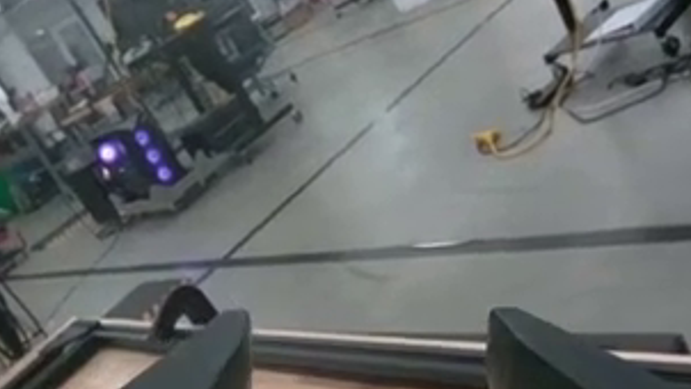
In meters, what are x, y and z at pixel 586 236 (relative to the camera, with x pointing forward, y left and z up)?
(2.222, -0.704, -0.125)

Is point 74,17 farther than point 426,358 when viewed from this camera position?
Yes

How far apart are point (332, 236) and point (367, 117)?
149.1 centimetres

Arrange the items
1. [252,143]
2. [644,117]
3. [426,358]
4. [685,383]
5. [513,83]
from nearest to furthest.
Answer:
[685,383], [426,358], [644,117], [513,83], [252,143]

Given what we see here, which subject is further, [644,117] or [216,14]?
[216,14]

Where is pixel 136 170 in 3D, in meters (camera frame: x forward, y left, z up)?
(4.894, 1.407, 0.161)

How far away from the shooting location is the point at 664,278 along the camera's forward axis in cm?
189.1

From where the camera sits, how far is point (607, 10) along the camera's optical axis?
144.55 inches

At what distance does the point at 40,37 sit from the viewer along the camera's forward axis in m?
4.751

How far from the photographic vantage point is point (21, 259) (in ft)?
17.732

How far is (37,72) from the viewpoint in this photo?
4.797 meters

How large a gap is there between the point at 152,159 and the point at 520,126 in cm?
255.5

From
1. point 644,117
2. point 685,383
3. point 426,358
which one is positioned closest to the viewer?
point 685,383

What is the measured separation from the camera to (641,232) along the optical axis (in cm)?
211.2

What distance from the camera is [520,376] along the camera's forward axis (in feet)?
0.306

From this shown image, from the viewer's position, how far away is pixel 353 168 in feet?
12.506

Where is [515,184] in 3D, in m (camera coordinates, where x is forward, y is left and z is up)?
(2.761, -0.618, 0.037)

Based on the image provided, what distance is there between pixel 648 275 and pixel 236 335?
6.578ft

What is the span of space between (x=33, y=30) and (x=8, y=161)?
0.875m

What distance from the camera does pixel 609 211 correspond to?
228.9cm

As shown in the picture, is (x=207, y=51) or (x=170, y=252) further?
(x=207, y=51)

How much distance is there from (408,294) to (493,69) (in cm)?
205.0

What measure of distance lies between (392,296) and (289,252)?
2.829 ft
